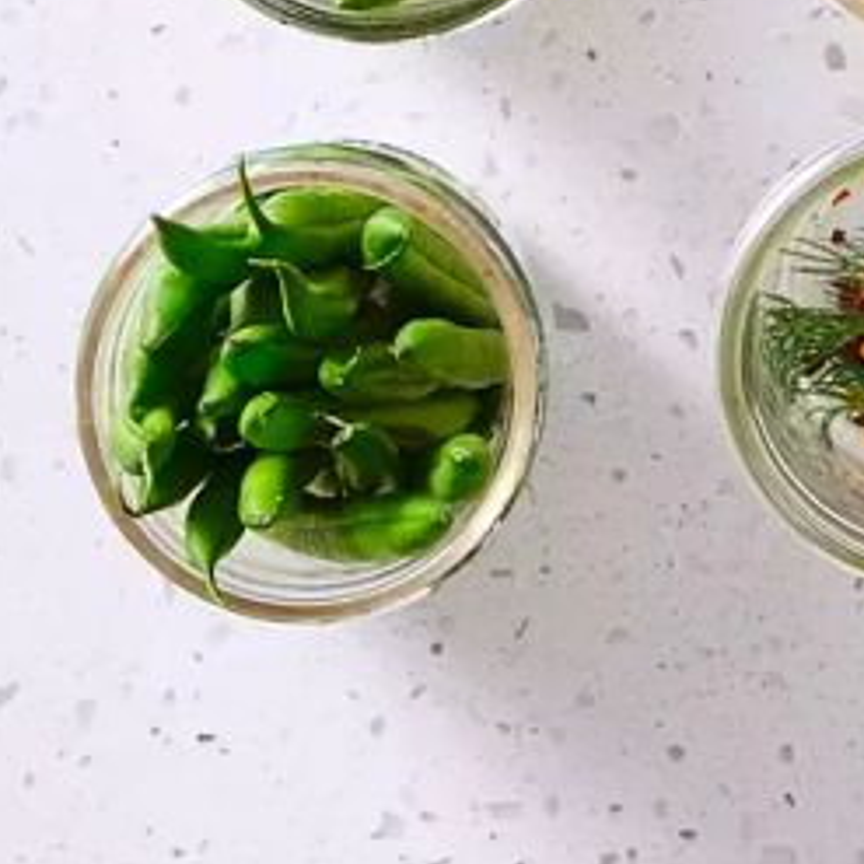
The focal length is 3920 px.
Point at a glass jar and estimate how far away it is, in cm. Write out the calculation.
Position in the image: (260, 557)
Endpoints: (208, 599), (432, 166)
Size in the image = sqrt((432 - 208)^2 + (599 - 166)^2) = 488 px
True size ≈ 8.2 cm
Distance = focal length * true size / size in the image = 3920 * 8.2 / 488 = 65.9 cm
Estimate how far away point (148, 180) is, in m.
0.692
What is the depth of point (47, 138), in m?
0.694
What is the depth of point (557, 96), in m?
0.687
